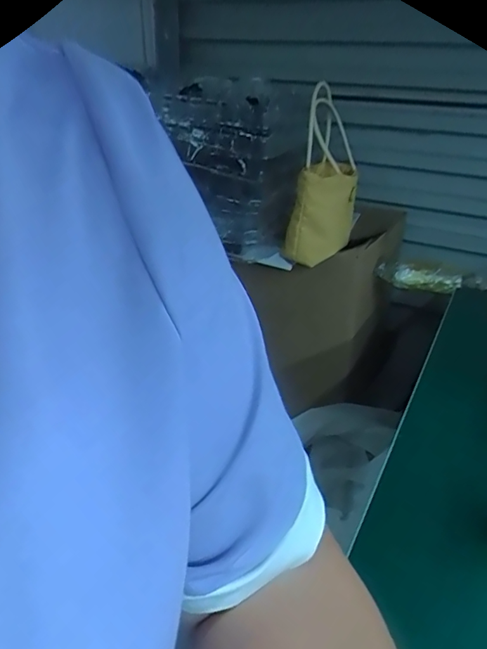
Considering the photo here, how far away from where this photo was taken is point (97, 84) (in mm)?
174

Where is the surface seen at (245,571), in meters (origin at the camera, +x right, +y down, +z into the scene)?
(0.001, 0.113, 0.216)

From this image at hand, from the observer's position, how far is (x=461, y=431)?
54.3 centimetres

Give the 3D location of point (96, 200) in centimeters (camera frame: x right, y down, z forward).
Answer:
(-5.0, -4.2, 16.2)

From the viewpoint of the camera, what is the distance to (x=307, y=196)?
2.269 feet

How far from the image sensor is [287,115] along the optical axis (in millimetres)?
775

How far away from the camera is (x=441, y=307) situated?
0.95 metres

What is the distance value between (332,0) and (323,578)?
990 millimetres

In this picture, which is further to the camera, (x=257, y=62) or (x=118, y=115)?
(x=257, y=62)

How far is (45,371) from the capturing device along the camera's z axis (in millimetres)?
144

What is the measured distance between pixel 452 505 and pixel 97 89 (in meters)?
0.47

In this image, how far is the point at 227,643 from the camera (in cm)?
22.6

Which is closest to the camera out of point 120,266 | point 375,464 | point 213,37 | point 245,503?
point 120,266

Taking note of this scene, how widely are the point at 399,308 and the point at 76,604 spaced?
95.4 cm

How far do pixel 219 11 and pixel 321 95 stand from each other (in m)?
0.55

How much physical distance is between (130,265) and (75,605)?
0.11m

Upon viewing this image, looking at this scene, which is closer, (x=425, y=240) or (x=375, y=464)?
(x=375, y=464)

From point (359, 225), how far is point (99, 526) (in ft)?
3.11

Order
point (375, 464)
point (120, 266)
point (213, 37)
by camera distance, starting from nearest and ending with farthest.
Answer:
point (120, 266) < point (375, 464) < point (213, 37)

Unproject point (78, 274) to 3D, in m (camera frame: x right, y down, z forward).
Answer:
(-0.054, -0.016, 0.154)

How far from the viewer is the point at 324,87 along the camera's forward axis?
2.384ft

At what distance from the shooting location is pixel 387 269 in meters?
0.83

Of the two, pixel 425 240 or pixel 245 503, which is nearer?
pixel 245 503
